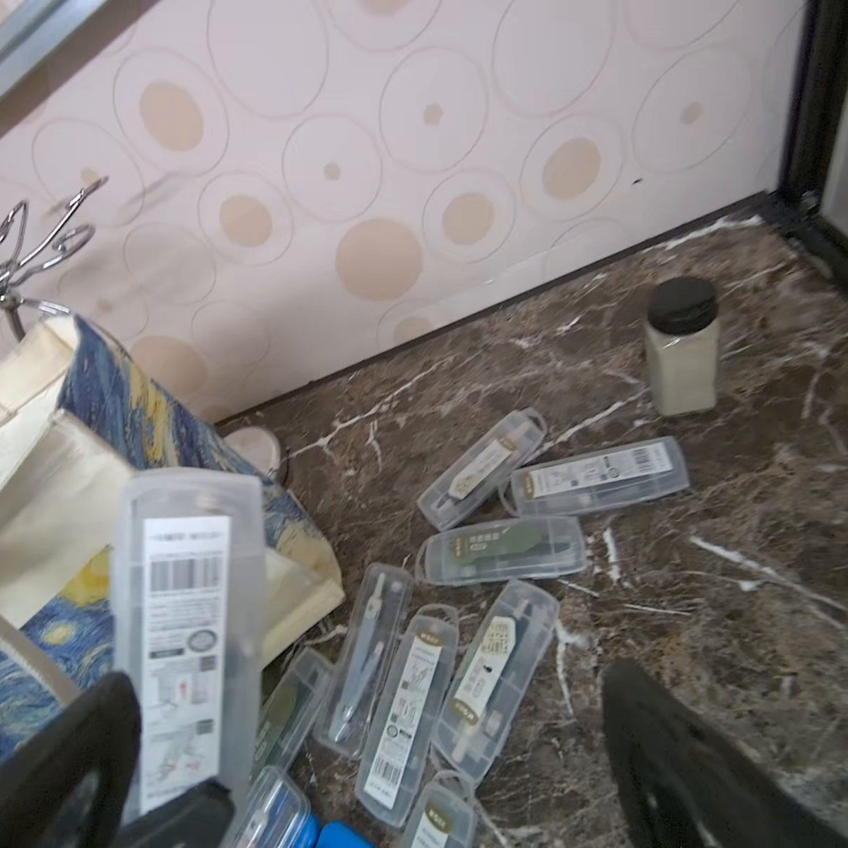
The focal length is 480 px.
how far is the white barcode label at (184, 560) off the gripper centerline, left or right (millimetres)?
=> left 57
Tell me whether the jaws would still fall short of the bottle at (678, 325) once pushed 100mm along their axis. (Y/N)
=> Y
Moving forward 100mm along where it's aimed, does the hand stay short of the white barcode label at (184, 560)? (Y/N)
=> N
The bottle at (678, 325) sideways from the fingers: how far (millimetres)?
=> right 212
